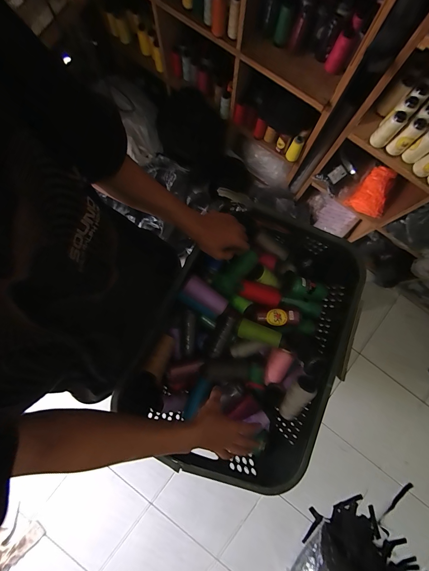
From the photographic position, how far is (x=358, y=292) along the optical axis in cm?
59.7

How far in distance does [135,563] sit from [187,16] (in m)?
2.16

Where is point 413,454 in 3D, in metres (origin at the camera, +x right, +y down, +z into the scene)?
(0.973, 0.825, 1.312)

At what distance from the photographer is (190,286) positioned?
623mm

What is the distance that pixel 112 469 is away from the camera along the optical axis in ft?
4.16

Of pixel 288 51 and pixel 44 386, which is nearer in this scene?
pixel 44 386

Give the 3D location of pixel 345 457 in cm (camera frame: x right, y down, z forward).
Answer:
(63.8, 83.6, 130.6)

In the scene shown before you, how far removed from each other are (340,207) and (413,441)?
1206 mm

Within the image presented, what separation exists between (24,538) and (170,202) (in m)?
1.69

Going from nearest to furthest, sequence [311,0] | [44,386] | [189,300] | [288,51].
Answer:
[44,386]
[189,300]
[311,0]
[288,51]

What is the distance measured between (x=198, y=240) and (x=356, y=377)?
1.28m

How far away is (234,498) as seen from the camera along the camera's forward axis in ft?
4.12

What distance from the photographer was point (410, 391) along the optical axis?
1375 mm

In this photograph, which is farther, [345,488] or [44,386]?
[345,488]

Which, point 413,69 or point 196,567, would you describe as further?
point 196,567

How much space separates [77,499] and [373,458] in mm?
1418

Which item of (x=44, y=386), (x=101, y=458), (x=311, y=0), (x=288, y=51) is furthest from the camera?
(x=288, y=51)

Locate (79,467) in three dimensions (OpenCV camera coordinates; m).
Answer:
(-0.183, 0.247, 0.363)

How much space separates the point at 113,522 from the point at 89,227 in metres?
1.53

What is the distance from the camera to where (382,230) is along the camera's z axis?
1106mm

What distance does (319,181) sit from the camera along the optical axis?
1.10 m

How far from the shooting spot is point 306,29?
79.0 centimetres

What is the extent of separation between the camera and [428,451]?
4.296ft
